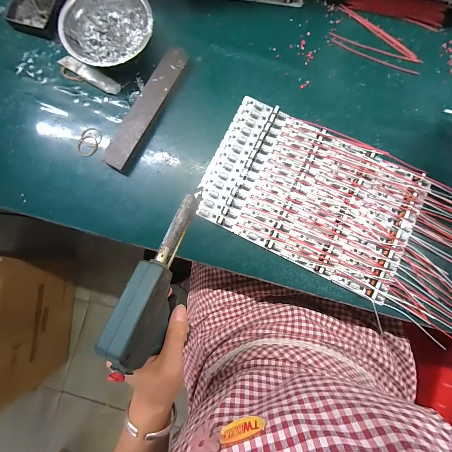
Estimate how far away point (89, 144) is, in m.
0.324
